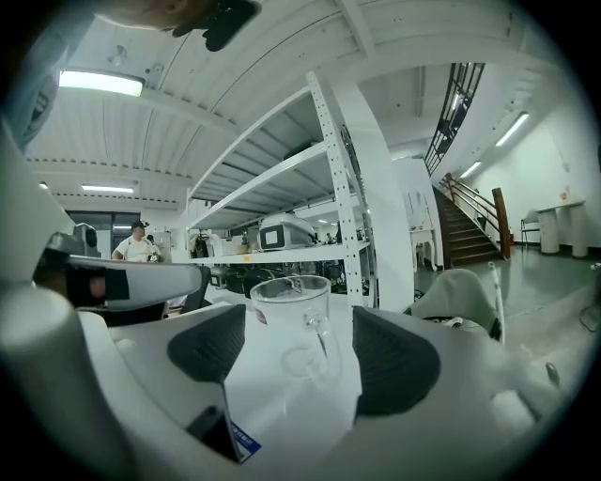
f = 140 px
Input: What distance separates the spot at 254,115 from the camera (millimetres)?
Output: 1533 millimetres.
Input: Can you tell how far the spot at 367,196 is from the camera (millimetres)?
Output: 795 millimetres.
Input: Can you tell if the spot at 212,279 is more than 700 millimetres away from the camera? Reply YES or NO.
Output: YES.
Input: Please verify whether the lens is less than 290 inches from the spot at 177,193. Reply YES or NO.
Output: YES.
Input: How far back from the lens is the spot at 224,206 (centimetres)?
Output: 95.7 centimetres.
